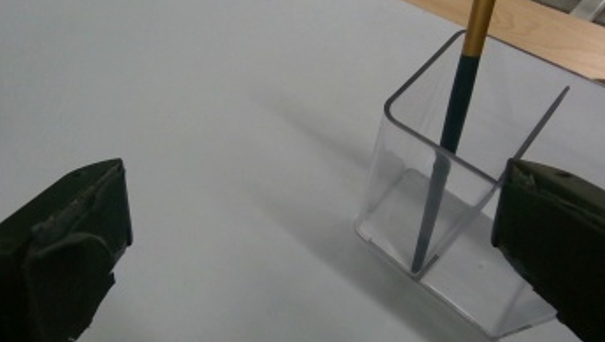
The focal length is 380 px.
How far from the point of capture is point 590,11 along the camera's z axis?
4.146 ft

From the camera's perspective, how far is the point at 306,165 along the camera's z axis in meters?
0.240

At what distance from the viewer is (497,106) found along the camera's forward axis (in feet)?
0.564

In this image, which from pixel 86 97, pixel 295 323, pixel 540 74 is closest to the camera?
pixel 540 74

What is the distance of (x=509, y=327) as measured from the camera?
187mm

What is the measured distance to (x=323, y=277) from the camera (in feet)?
0.668

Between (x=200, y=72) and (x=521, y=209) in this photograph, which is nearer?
(x=521, y=209)

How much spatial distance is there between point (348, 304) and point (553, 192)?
13.7 cm

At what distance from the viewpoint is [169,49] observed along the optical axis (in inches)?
11.71

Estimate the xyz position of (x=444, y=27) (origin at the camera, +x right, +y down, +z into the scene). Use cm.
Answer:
(11.3, -11.5, 30.8)

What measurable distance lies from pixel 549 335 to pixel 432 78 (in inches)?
5.31

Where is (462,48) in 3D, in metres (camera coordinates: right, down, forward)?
(0.065, -0.050, 0.158)

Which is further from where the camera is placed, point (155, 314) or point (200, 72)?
point (200, 72)

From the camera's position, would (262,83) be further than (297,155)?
Yes

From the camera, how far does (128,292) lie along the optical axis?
19.9cm

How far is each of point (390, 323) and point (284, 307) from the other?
0.052 metres

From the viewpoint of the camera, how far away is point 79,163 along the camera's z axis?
241 mm

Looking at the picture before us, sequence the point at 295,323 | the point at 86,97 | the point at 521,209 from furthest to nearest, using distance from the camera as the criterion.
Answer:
the point at 86,97, the point at 295,323, the point at 521,209

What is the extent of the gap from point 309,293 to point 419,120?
10.2 centimetres

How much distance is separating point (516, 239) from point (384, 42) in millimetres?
243

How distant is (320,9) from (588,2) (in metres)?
1.390

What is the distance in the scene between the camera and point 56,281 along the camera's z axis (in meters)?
0.061

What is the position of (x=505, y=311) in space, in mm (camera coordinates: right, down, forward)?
(97, 67, 192)
